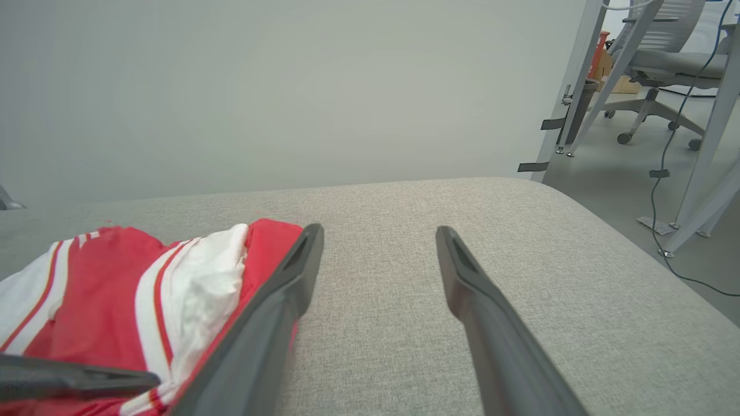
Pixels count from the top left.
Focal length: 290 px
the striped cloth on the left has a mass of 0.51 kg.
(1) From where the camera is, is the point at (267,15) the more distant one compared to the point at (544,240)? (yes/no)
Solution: Yes.
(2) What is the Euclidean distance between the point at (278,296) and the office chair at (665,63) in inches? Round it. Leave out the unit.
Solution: 78
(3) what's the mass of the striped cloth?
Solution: 0.51 kg
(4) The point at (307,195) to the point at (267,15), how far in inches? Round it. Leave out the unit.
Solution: 12
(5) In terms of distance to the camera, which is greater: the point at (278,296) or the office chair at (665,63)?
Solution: office chair at (665,63)
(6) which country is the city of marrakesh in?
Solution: morocco
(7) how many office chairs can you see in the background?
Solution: there is one office chair.
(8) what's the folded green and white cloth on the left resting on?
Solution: the cloth is red and white, not green; it's on a grey surface
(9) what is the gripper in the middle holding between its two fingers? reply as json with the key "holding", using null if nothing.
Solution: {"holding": null}
